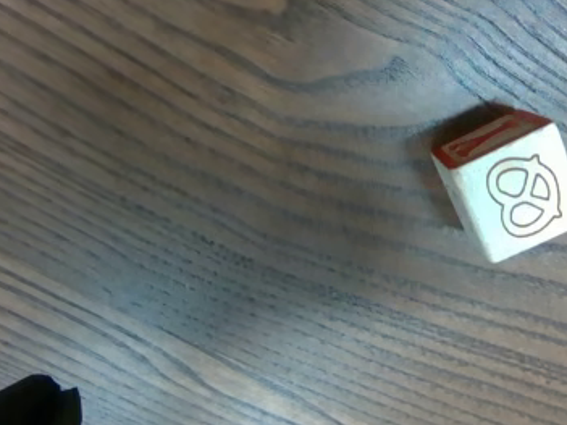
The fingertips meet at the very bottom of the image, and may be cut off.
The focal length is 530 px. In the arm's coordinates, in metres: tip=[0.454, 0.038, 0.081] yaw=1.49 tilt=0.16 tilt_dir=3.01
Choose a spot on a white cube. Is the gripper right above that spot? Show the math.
White cube: at (506, 170)
Spot straight below the gripper: (315, 248)
Error right in the image ≈ 0.050 m
Error up in the image ≈ 0.034 m
Image right, in the arm's axes = (cos(yaw), sin(yaw)) = (cos(1.49), sin(1.49)) = (0.081, 0.997)
Image up, in the arm's axes = (-sin(yaw), cos(yaw)) = (-0.997, 0.081)
Move = error right * image right + error up * image up = 0.050 * (0.081, 0.997) + 0.034 * (-0.997, 0.081) = (-0.030, 0.053) m
Goal = tip + move = (0.454, 0.038) + (-0.030, 0.053) = (0.424, 0.091) m
Distance to move = sqrt((-0.030)^2 + 0.053^2) = 0.061 m
Lined up (within 0.02 m)? 0.061 >= 0.02, so no
